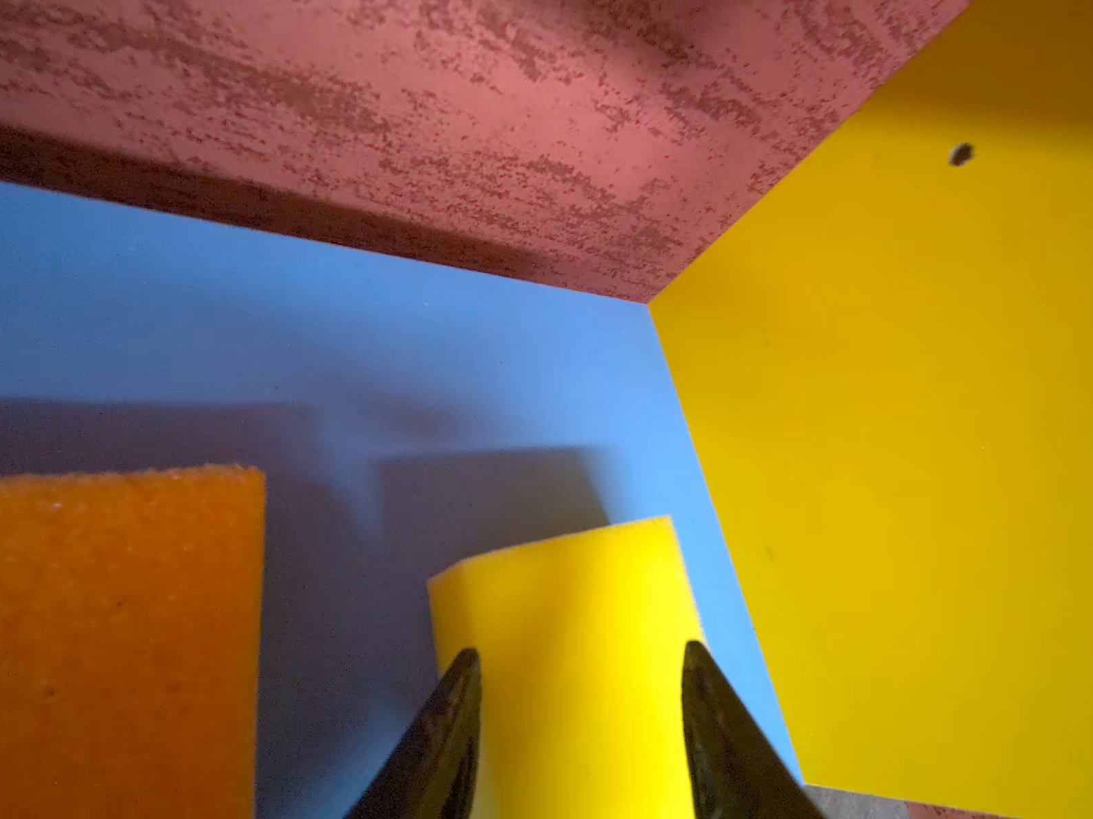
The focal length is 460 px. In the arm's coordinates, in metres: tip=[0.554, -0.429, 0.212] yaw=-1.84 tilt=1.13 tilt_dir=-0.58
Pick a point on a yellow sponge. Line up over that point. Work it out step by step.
Yellow sponge: at (575, 612)
Spot straight below the gripper: (545, 678)
Gap right in the picture ≈ 0.007 m
Gap up in the picture ≈ 0.013 m
Picture right, in the arm's axes = (cos(yaw), sin(yaw)) = (cos(-1.84), sin(-1.84)) = (-0.266, -0.964)
Picture up, in the arm's axes = (-sin(yaw), cos(yaw)) = (0.964, -0.266)
Move = gap right * picture right + gap up * picture up = 0.007 * (-0.266, -0.964) + 0.013 * (0.964, -0.266) = (0.011, -0.010) m
New position = tip + move = (0.554, -0.429) + (0.011, -0.010) = (0.565, -0.439) m
Length of the move = sqrt(0.011^2 + (-0.010)^2) = 0.015 m
Lined up to begin with (within 0.02 m)? 0.015 < 0.02, so yes
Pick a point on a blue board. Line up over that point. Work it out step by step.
Blue board: at (452, 411)
Spot straight below the gripper: (545, 678)
Gap right in the picture ≈ -0.022 m
Gap up in the picture ≈ 0.074 m
Picture right, in the arm's axes = (cos(yaw), sin(yaw)) = (cos(-1.84), sin(-1.84)) = (-0.266, -0.964)
Picture up, in the arm's axes = (-sin(yaw), cos(yaw)) = (0.964, -0.266)
Move = gap right * picture right + gap up * picture up = -0.022 * (-0.266, -0.964) + 0.074 * (0.964, -0.266) = (0.077, 0.002) m
New position = tip + move = (0.554, -0.429) + (0.077, 0.002) = (0.631, -0.427) m
Length of the move = sqrt(0.077^2 + 0.002^2) = 0.077 m
Lined up to begin with (within 0.02 m)? 0.077 >= 0.02, so no
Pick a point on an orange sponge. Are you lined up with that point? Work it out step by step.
Orange sponge: at (97, 578)
Spot straight below the gripper: (545, 678)
Gap right in the picture ≈ -0.083 m
Gap up in the picture ≈ 0.012 m
Picture right, in the arm's axes = (cos(yaw), sin(yaw)) = (cos(-1.84), sin(-1.84)) = (-0.266, -0.964)
Picture up, in the arm's axes = (-sin(yaw), cos(yaw)) = (0.964, -0.266)
Move = gap right * picture right + gap up * picture up = -0.083 * (-0.266, -0.964) + 0.012 * (0.964, -0.266) = (0.034, 0.077) m
New position = tip + move = (0.554, -0.429) + (0.034, 0.077) = (0.588, -0.352) m
Length of the move = sqrt(0.034^2 + 0.077^2) = 0.084 m
Lined up (within 0.02 m)? 0.084 >= 0.02, so no
